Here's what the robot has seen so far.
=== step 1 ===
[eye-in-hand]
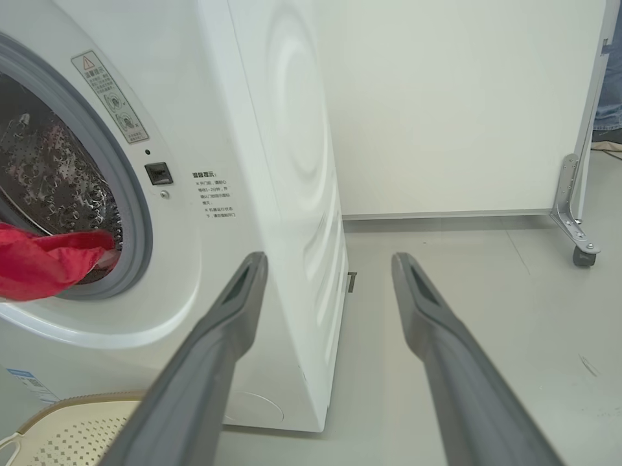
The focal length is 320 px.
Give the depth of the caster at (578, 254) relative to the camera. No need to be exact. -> Around 74 centimetres.
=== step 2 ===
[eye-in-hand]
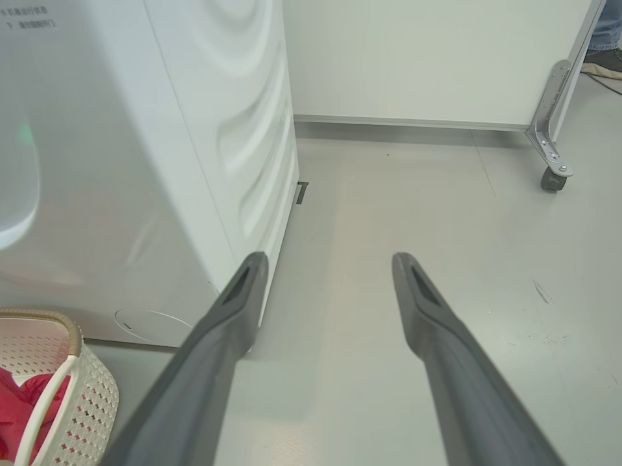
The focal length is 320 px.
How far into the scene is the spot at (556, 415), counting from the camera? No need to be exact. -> Around 39 centimetres.
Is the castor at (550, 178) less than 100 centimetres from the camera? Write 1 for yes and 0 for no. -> 1
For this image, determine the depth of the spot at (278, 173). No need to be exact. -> Around 56 centimetres.
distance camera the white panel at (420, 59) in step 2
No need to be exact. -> Around 72 centimetres.
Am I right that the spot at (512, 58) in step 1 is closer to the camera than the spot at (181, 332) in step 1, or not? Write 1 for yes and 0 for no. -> 0
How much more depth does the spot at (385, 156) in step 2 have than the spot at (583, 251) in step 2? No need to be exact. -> Around 26 centimetres.
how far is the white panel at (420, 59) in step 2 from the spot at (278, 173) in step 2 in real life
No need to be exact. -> Around 44 centimetres.
